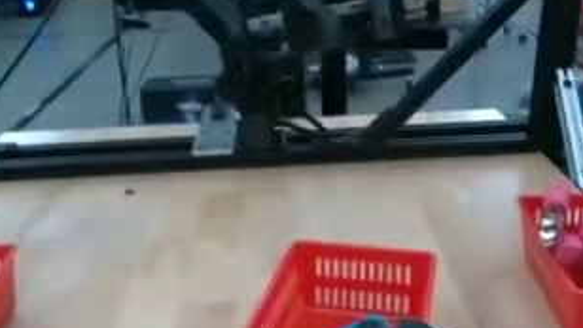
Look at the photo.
Give the depth of point (x=69, y=203) relative to the camera. Measure in cm. 70.3
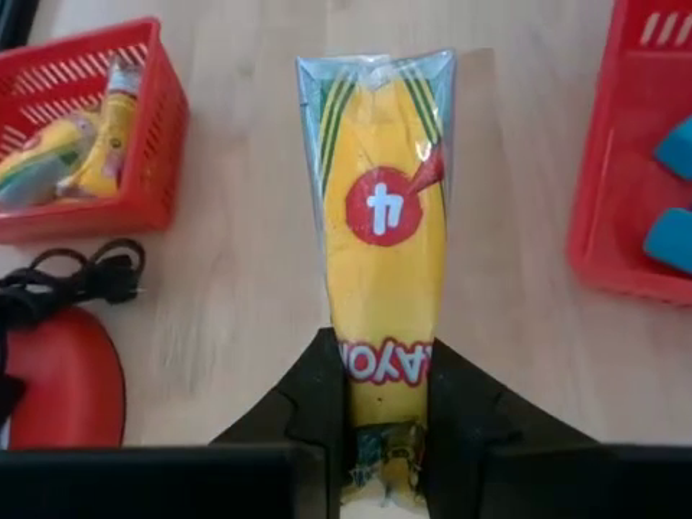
Give the depth of point (x=519, y=153) relative to the camera. Measure in cm. 23.3
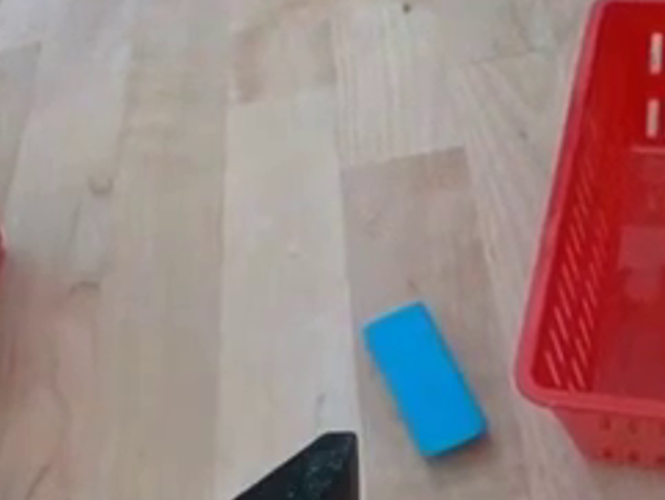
Give the depth of point (x=6, y=203) relative to the camera. Measure in cm. 38.6
